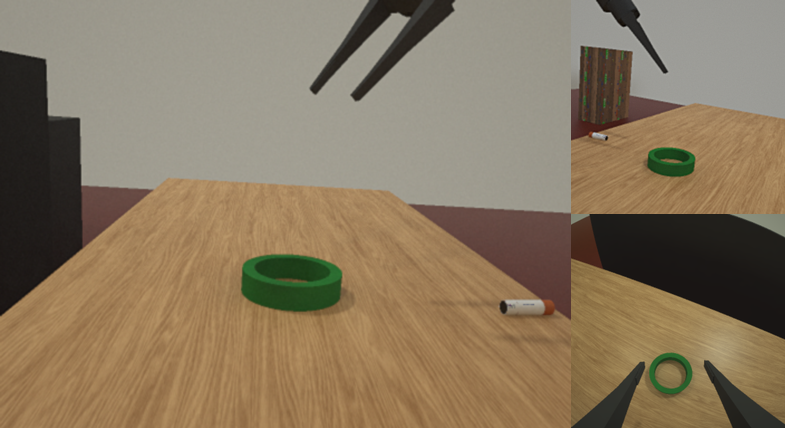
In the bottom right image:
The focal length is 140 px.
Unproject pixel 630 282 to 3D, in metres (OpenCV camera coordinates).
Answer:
(-0.175, -0.140, 0.500)

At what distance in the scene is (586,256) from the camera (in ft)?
5.89

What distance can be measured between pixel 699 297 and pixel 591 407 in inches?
28.86

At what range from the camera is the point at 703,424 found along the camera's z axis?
275 millimetres

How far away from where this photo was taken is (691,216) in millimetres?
470

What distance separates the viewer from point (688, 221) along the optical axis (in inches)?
19.39

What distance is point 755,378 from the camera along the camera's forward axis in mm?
340

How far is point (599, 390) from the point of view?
0.29 meters

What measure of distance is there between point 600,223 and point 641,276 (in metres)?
0.45

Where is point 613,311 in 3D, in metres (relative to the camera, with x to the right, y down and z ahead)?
(-0.204, -0.028, 0.425)

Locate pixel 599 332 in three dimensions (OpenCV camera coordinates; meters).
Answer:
(-0.230, 0.038, 0.380)

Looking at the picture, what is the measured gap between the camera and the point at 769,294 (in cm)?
59.6

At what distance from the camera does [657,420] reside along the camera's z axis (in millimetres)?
274

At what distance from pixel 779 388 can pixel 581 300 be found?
27.92 inches

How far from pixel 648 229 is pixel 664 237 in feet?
0.32

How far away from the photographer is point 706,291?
2.495 ft
